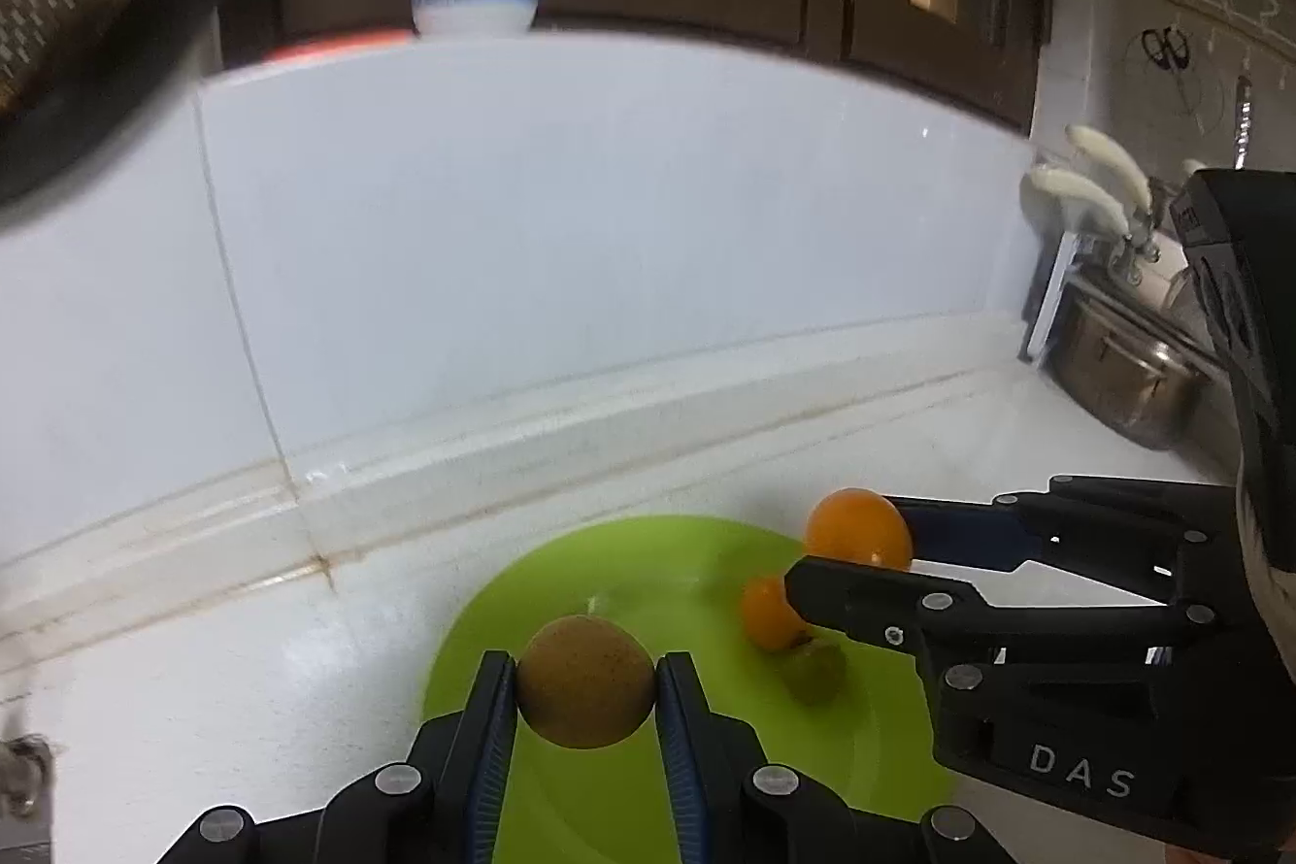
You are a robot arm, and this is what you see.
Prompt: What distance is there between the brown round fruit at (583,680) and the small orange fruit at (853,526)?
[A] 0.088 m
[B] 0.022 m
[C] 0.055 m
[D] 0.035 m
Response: A

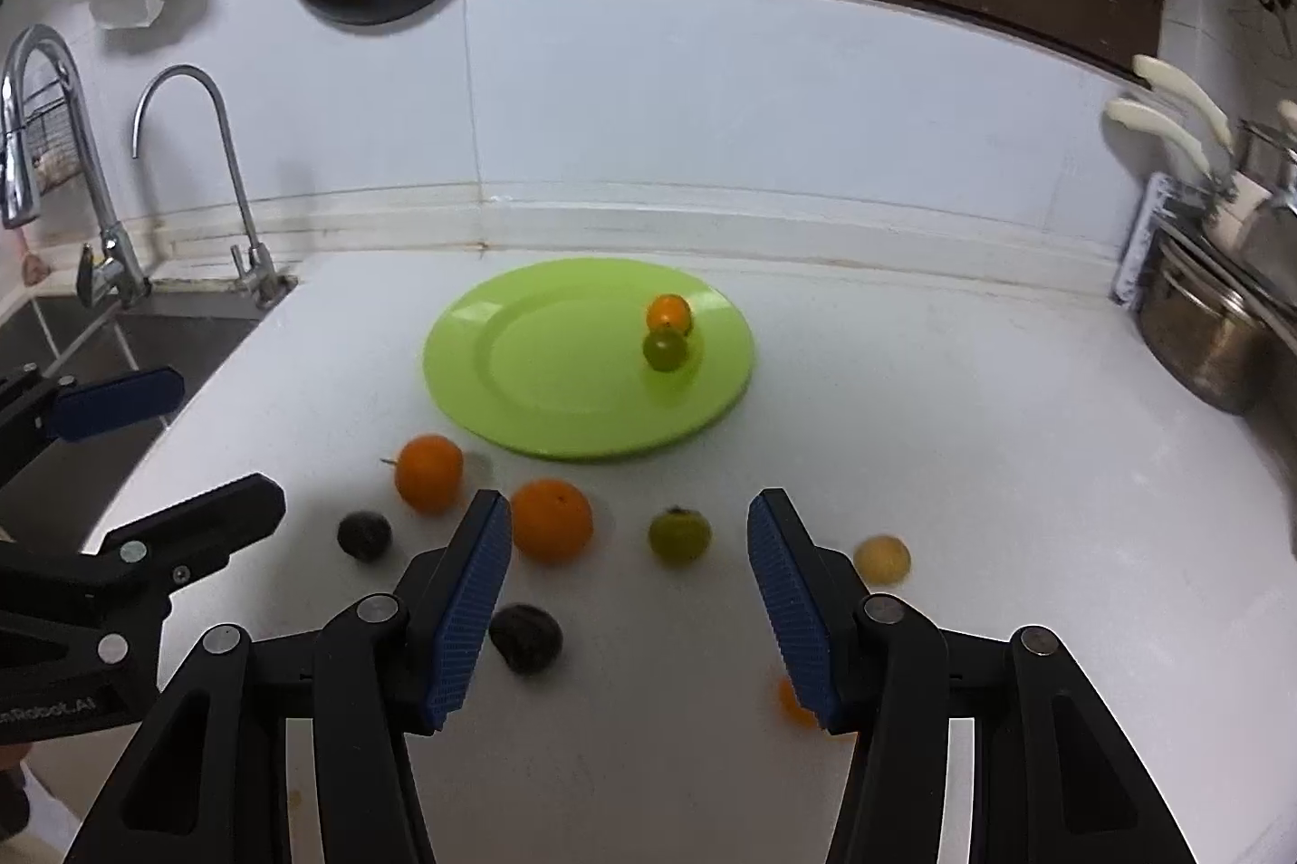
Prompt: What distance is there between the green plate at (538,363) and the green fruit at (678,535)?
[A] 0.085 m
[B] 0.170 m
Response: B

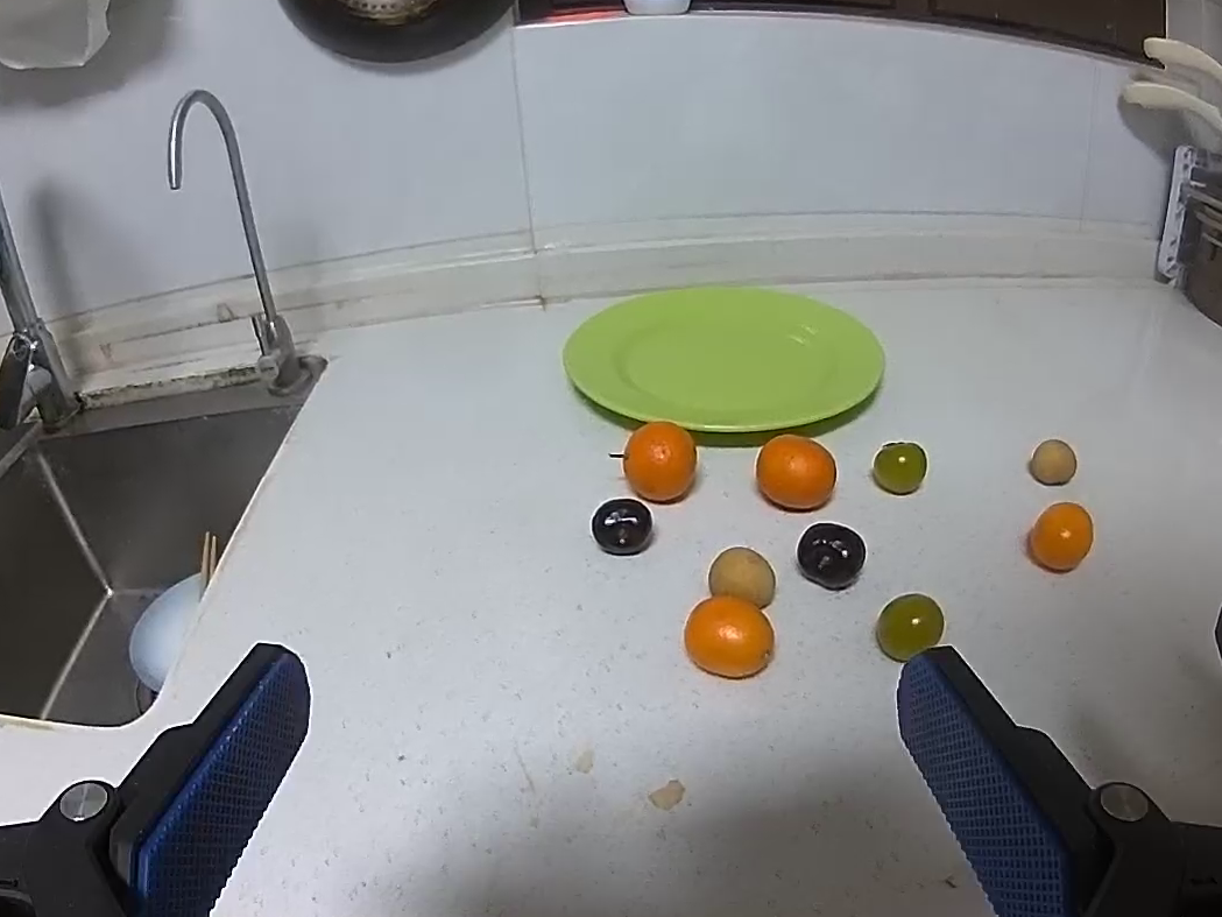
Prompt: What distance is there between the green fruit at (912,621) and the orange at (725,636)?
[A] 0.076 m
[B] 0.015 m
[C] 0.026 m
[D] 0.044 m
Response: A

